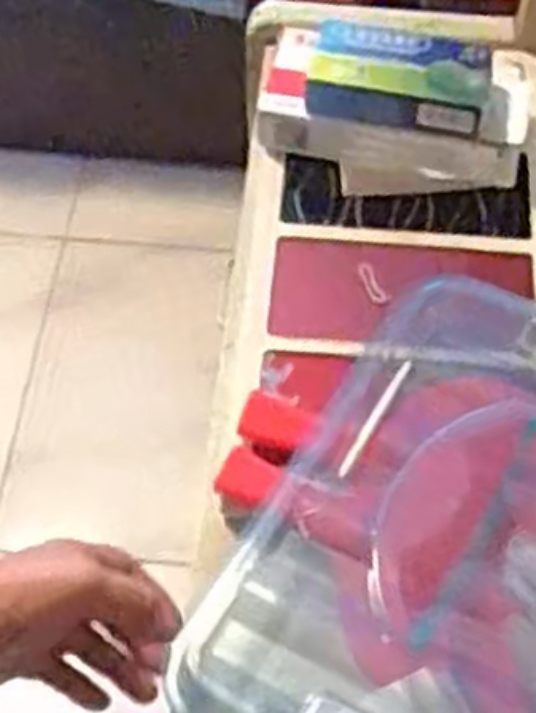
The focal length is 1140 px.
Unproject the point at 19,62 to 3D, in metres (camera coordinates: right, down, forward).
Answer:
(-0.394, -0.468, 1.828)

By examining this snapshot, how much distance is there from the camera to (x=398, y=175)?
0.83 meters

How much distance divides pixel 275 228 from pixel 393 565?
0.29m

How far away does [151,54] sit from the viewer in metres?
1.81

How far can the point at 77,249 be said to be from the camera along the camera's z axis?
185.7cm

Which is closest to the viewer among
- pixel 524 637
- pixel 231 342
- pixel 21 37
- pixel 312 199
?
pixel 524 637

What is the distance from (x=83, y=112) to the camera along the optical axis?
6.346ft

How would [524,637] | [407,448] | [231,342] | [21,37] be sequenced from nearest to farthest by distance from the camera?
[524,637], [407,448], [231,342], [21,37]

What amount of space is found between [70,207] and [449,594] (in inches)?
53.35

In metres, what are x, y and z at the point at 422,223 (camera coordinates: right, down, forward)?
(0.115, -0.099, 0.841)

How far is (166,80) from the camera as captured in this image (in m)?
1.87

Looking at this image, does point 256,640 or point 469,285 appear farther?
point 469,285

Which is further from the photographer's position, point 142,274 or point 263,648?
point 142,274

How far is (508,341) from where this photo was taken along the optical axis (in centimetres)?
73.4

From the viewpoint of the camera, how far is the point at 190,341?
6.011 feet

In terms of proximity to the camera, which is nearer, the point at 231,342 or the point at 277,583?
the point at 277,583

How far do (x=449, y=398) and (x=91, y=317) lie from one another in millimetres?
1210

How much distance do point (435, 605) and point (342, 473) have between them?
3.61 inches

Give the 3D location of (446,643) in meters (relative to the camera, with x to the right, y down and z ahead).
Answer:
(0.097, 0.155, 0.625)

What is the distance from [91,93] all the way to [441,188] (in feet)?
3.86

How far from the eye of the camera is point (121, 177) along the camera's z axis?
6.221ft

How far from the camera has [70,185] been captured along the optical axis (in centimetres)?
188.3

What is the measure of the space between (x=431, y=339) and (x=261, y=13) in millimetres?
352
